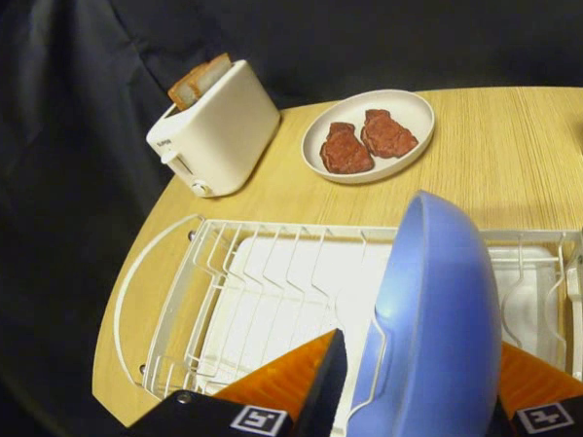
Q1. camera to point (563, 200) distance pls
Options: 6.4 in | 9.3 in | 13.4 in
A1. 9.3 in

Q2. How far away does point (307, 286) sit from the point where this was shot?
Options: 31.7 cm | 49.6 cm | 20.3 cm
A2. 31.7 cm

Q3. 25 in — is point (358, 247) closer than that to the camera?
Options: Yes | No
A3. Yes

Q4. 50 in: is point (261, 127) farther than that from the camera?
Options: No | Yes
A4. No

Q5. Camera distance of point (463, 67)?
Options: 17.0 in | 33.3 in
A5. 17.0 in

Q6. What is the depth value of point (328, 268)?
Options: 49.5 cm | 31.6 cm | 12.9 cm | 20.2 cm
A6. 31.6 cm

